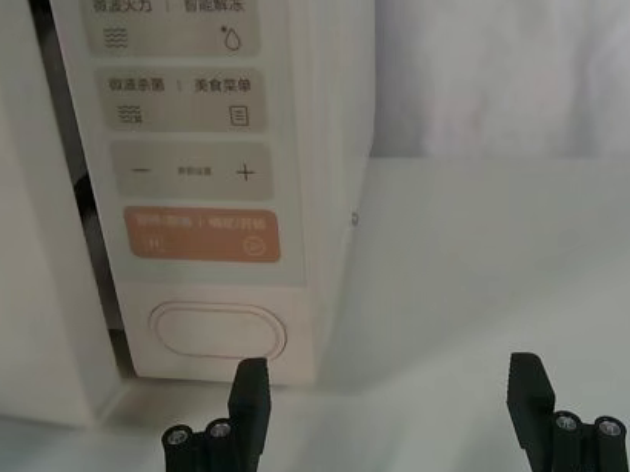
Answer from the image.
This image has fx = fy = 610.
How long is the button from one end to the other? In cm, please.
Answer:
5.6 cm
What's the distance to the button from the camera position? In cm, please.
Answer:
24.3 cm
